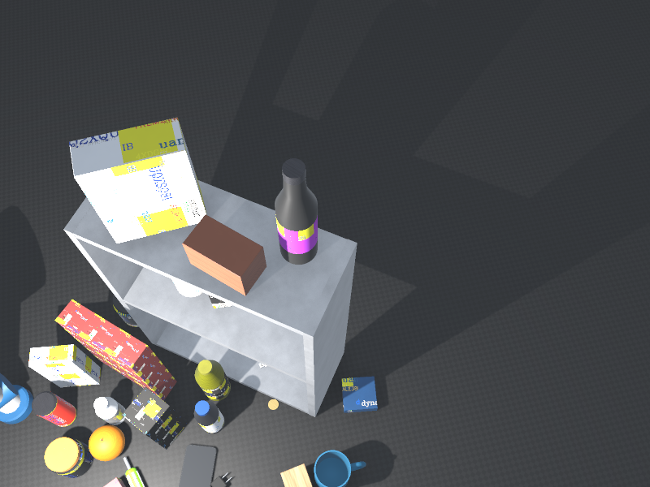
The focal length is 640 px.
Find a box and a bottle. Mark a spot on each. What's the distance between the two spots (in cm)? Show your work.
Box: at (64, 365), depth: about 137.4 cm
Bottle: at (212, 380), depth: about 138.6 cm
Offset in the image plane: about 31.6 cm
Depth offset = 138.6 - 137.4 = 1.2 cm
Distance = sqrt(offset in the image plane^2 + depth offset^2) = sqrt(31.6^2 + 1.2^2) = 31.6 cm
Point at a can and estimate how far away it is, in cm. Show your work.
Pixel: (54, 408)
Edge pixels: (48, 419), (59, 398)
Size in the image = sqrt((59 - 48)^2 + (419 - 398)^2) = 24 px
Real size: about 5.1 cm
Depth = focal length * real size / size in the image = 640 * 5.1 / 24 = 136.0 cm
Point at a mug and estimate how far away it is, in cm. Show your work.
Pixel: (334, 469)
Edge pixels: (314, 468), (360, 468)
Size in the image = 360 - 314 = 46 px
Real size: about 10.4 cm
Depth = focal length * real size / size in the image = 640 * 10.4 / 46 = 144.7 cm
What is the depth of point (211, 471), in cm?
143.6
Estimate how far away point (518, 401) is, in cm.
151.9
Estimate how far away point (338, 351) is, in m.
1.424
